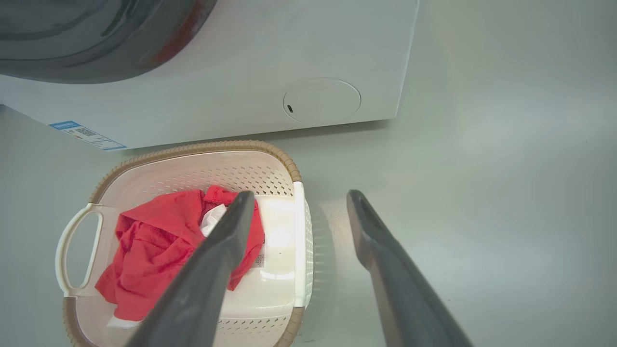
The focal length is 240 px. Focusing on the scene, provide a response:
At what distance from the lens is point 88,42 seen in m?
0.209

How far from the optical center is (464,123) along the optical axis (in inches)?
14.18

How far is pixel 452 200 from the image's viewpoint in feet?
1.082

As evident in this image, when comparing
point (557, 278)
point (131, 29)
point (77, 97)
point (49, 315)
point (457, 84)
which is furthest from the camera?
point (49, 315)

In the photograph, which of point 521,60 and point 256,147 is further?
point 521,60

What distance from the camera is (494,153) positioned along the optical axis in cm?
33.4

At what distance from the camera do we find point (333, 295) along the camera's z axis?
13.05 inches

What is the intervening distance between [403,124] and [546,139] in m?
0.195

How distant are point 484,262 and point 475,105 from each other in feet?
0.778

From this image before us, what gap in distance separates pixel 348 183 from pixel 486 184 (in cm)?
19.2

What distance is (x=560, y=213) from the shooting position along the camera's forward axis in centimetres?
28.9

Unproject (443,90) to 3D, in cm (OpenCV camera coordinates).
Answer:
(22.2, -16.7, 38.6)

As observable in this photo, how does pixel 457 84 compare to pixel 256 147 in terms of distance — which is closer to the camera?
pixel 256 147

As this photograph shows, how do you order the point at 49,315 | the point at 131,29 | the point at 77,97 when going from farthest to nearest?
1. the point at 49,315
2. the point at 77,97
3. the point at 131,29

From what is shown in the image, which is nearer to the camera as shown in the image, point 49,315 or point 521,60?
point 521,60

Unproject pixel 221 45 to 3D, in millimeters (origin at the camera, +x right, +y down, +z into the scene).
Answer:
(-91, -154, 247)

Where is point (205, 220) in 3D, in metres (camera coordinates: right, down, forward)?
(-0.140, 0.039, 0.324)

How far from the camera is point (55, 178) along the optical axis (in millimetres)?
600

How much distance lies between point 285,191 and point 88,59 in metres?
0.259

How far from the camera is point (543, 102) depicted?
1.105ft

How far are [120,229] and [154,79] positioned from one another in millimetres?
197

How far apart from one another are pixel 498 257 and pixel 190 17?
422mm

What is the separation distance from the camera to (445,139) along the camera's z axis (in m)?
0.360
